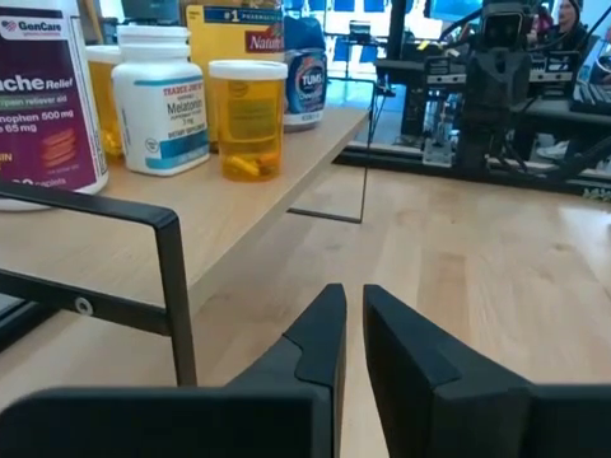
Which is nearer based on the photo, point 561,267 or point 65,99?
point 65,99

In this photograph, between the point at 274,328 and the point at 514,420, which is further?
the point at 274,328

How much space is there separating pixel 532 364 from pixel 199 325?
0.892ft

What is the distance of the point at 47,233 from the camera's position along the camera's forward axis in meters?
0.181

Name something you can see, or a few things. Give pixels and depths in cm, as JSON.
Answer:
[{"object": "black end frames", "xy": [167, 275], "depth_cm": 13.1}]

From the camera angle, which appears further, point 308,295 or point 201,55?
point 308,295

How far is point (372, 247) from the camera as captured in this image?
1.586 ft

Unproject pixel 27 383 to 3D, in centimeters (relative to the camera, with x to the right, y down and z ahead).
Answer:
(-19.2, 10.7, 28.6)

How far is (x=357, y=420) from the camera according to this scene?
26.7 centimetres

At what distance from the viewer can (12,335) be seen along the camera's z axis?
32.8cm

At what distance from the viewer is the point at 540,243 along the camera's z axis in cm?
50.4

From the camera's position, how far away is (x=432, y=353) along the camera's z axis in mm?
67

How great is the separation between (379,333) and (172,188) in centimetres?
18.0

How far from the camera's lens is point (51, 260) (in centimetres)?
16.2

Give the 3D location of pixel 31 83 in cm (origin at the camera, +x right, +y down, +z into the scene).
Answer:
(-11.9, -6.3, 18.1)

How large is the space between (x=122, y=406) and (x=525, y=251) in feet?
1.741

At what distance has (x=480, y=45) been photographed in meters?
0.524

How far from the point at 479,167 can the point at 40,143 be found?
67.2cm
